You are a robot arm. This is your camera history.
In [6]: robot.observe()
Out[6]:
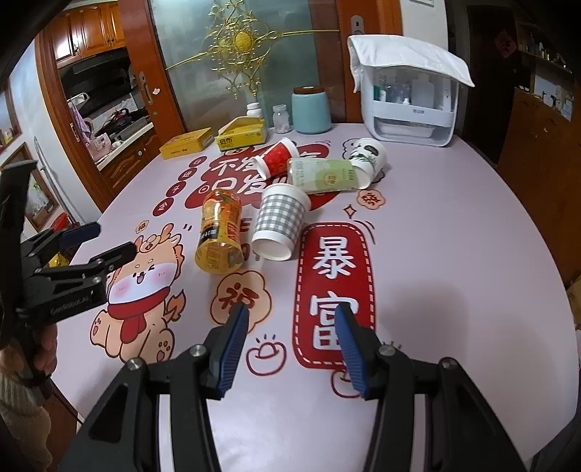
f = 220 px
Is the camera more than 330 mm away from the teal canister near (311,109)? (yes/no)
Yes

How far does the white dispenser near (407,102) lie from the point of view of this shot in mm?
397

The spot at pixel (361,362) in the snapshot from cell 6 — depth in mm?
76

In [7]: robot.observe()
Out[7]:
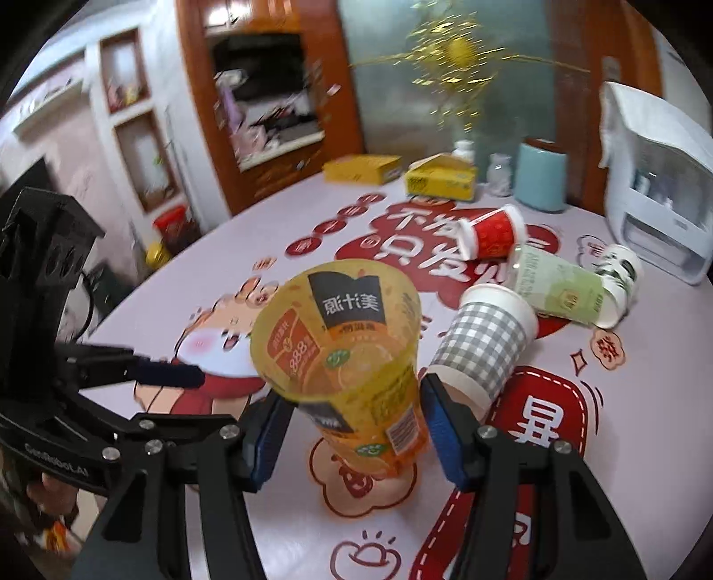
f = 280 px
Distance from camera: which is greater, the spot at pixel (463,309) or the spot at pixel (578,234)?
spot at pixel (578,234)

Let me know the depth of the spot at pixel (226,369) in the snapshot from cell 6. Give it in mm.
77

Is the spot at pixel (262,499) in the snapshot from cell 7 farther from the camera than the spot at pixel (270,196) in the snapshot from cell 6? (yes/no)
No

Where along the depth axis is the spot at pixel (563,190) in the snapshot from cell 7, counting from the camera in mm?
373

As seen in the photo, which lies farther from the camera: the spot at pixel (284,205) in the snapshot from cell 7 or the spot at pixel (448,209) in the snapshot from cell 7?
spot at pixel (284,205) in the snapshot from cell 7

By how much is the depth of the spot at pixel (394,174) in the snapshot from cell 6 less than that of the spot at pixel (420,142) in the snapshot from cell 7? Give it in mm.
208

